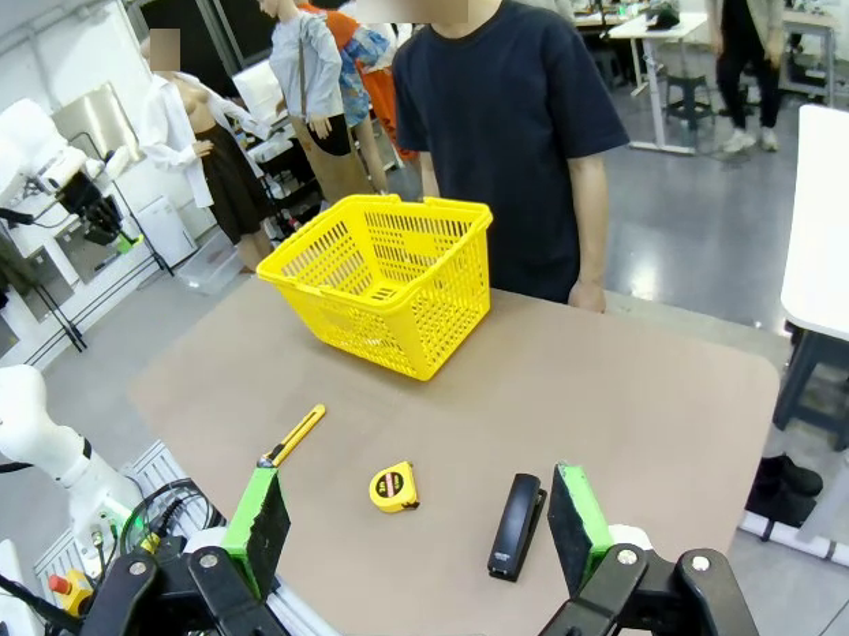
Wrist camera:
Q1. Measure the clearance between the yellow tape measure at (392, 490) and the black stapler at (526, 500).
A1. about 12.4 cm

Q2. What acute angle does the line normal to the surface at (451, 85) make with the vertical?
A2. about 81 deg

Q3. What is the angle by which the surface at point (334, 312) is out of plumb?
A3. about 10 deg

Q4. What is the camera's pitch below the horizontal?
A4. about 37 deg

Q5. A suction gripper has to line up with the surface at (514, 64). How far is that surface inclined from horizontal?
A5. about 72 deg

